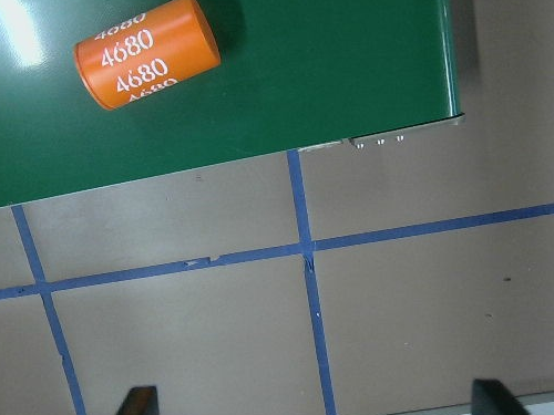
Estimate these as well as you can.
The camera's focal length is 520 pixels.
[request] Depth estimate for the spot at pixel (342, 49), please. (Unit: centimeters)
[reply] 34.5
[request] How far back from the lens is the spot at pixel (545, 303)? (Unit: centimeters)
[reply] 47.7
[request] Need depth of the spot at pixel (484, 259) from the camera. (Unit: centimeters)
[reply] 46.5
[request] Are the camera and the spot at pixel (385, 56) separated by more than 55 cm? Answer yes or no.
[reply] No
